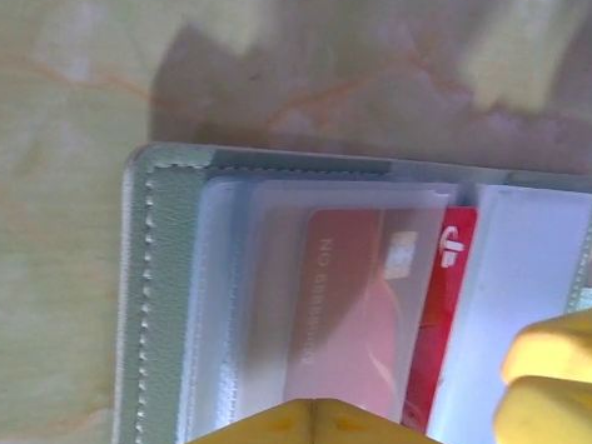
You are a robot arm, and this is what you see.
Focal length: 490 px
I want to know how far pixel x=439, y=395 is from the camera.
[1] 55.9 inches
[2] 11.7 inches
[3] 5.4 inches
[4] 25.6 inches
[3] 5.4 inches

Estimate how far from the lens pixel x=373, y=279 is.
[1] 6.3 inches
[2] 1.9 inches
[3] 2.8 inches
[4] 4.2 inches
[4] 4.2 inches

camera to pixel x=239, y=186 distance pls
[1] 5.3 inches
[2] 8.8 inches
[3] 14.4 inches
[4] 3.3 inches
[4] 3.3 inches

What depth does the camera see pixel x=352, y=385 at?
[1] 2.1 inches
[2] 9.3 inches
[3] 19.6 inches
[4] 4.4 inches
[4] 4.4 inches

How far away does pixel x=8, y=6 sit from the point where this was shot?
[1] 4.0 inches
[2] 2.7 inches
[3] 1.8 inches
[2] 2.7 inches

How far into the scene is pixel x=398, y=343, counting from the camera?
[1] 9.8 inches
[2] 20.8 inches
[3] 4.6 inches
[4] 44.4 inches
[3] 4.6 inches

